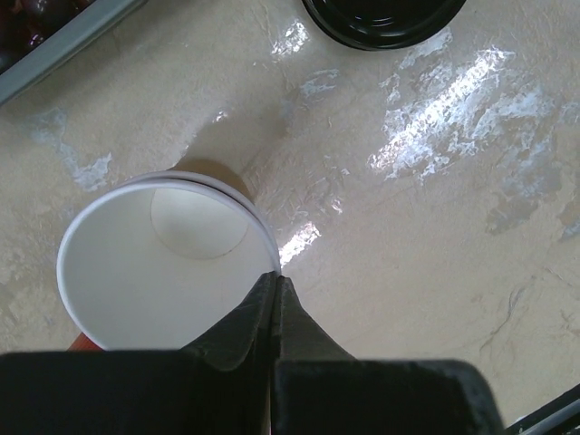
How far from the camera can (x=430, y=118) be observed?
8.78 inches

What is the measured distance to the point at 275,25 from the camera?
20.2 cm

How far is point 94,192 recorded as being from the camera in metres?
0.24

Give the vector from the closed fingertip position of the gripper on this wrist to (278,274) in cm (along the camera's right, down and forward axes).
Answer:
(0.2, -0.4, -1.2)

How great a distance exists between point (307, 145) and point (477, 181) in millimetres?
118

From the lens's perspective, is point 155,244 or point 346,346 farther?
point 346,346

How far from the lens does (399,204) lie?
245 millimetres

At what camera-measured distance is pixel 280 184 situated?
0.783 feet

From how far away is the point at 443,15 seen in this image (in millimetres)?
171

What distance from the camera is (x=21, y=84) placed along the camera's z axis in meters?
0.15

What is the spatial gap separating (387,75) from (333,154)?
2.25 inches

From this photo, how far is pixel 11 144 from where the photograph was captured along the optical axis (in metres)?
0.23

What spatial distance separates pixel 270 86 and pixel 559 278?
0.26 metres

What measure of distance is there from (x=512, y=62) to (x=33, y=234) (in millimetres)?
338

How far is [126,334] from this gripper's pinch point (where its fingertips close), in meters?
0.07

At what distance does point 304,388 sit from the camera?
3.1 cm

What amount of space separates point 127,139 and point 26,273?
0.14 meters

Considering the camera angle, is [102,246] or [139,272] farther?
[139,272]

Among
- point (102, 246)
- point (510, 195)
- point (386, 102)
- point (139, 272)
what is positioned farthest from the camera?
point (510, 195)

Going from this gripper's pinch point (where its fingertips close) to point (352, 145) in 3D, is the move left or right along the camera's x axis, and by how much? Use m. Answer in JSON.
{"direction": "right", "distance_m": 0.045}

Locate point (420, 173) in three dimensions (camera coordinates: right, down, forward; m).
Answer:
(0.083, -0.031, 0.237)

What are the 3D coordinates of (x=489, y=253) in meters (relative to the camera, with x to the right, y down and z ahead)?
(0.144, 0.024, 0.261)

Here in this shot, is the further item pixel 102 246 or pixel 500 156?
pixel 500 156

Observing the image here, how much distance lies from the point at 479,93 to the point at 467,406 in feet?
0.76

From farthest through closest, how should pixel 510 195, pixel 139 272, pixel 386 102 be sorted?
pixel 510 195 → pixel 386 102 → pixel 139 272

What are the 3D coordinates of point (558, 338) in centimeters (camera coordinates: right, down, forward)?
(22.0, 9.9, 29.2)

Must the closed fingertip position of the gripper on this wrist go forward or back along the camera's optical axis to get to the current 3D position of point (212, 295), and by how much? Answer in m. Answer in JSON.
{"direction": "forward", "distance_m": 0.040}
